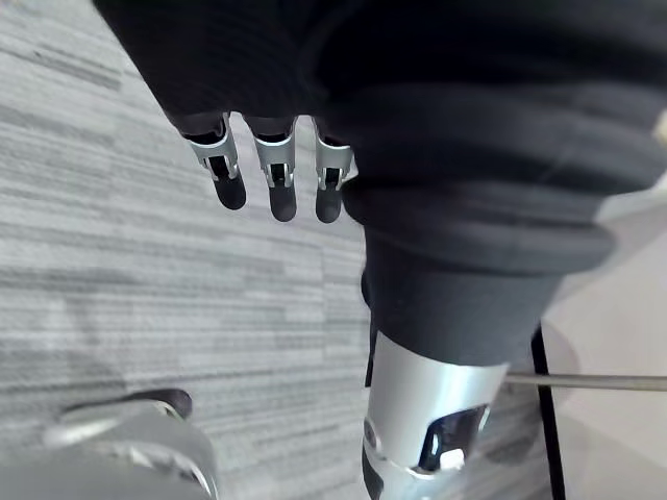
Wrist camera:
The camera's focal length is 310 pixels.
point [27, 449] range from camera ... 391 millimeters.
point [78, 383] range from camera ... 437 millimeters.
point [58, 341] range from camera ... 434 millimeters.
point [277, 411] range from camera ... 594 millimeters.
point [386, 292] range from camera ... 76 millimeters.
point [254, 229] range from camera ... 612 millimeters.
